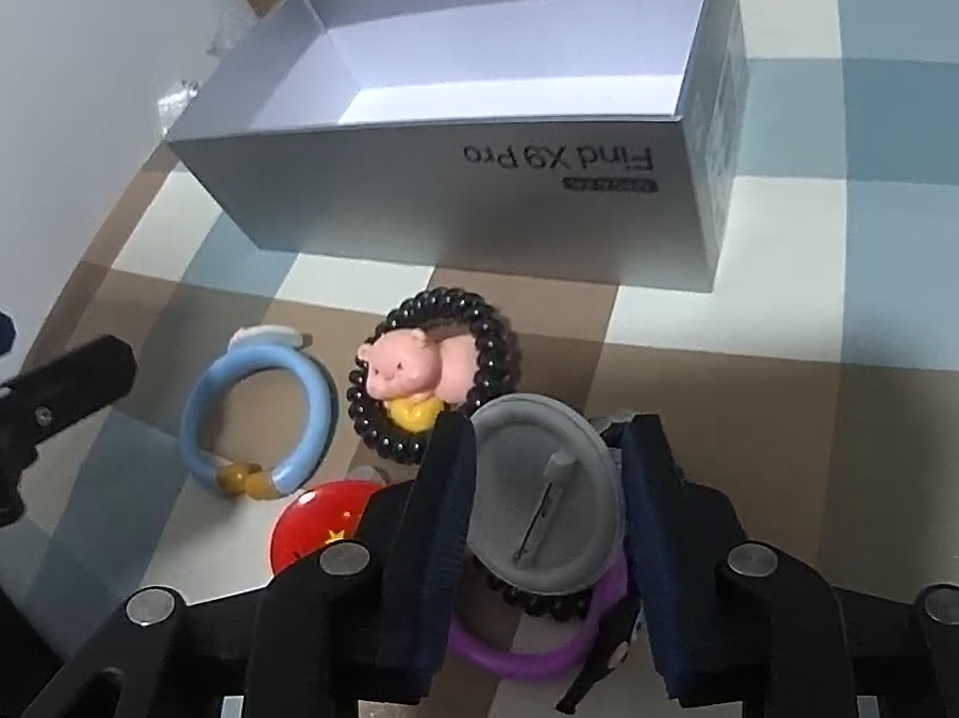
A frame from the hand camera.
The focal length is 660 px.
Operator: To pick up the pink pig charm, how wide is it across? Report lengths in m.
Robot: 0.018
Operator: How big is the pink pig charm along its longest side? Report lengths in m.
Robot: 0.030
Operator: Estimate how far the grey box near [447, 128] lies from the pink pig charm near [406, 363] in the physical scene. Report lengths in m.
Robot: 0.061
